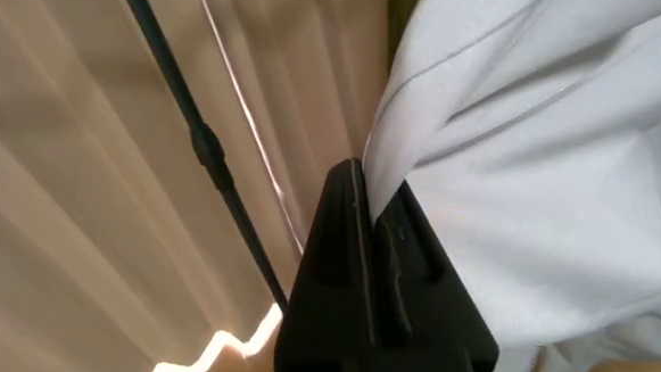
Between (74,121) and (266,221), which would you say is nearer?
(74,121)

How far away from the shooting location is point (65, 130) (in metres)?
0.573

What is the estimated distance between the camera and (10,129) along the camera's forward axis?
1.777ft

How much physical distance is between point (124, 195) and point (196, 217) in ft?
0.458

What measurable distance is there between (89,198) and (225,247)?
28.6 centimetres

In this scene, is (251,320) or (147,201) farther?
(251,320)

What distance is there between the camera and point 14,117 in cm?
53.7

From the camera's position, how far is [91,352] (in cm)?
80.7

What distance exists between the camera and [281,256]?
2.987ft

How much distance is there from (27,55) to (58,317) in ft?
1.720

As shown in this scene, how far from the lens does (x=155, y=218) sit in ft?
2.342

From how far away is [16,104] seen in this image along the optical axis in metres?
0.530

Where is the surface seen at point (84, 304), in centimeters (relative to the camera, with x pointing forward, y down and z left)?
(74.8, 24.0, 49.9)

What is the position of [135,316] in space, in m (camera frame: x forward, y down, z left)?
(0.817, 0.290, 0.431)

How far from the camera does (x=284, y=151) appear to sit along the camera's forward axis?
29.82 inches

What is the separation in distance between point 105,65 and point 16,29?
103 millimetres

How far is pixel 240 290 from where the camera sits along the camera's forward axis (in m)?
0.916

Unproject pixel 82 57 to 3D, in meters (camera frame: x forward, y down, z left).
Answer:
(0.534, -0.186, 0.358)

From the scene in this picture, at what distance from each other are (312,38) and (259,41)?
9.5cm

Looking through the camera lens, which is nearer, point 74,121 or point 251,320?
point 74,121

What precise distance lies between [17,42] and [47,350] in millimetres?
629
